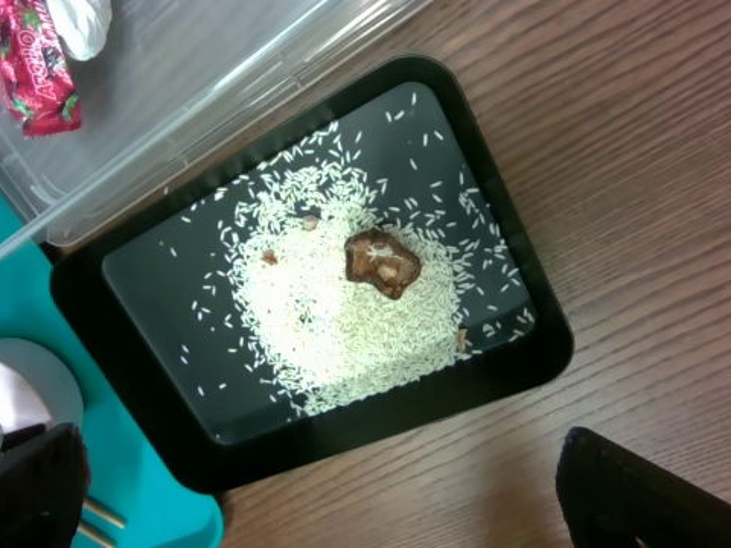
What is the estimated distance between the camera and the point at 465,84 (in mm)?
270

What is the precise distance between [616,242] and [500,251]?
6.2 cm

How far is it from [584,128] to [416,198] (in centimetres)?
9.4

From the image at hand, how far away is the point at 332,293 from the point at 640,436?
0.214m

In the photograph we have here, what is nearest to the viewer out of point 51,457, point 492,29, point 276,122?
point 51,457

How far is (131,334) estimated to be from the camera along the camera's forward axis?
33.5 cm

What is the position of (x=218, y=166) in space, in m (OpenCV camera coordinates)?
(-0.090, -0.066, 0.296)

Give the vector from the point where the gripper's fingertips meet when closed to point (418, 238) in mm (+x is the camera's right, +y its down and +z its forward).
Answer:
(39, -56, 202)

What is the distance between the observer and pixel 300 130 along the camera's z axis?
283mm

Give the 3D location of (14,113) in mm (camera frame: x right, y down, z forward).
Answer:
(-190, -87, 249)

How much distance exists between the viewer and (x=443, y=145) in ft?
0.914

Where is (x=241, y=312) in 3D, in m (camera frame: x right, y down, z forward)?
(-0.083, 0.026, 0.325)

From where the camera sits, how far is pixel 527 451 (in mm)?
339

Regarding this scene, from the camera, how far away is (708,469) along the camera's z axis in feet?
1.076

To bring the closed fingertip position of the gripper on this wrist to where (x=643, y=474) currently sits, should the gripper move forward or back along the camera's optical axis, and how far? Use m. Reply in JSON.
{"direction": "back", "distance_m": 0.018}

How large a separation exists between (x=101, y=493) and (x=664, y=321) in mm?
435

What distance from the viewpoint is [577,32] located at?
0.257 m

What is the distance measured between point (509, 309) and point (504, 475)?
0.124 m

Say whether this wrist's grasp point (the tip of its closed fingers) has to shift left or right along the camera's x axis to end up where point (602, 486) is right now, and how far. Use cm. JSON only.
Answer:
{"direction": "right", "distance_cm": 4.8}

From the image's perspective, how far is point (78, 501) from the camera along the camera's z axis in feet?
0.294

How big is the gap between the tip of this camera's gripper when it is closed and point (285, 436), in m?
0.271

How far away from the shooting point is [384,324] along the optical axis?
1.028ft

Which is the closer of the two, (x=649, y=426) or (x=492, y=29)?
(x=492, y=29)

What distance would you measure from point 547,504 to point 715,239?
0.200m

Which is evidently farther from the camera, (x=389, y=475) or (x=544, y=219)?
(x=389, y=475)

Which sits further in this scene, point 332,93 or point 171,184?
point 171,184

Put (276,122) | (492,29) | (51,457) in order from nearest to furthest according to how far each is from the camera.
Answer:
(51,457) → (492,29) → (276,122)
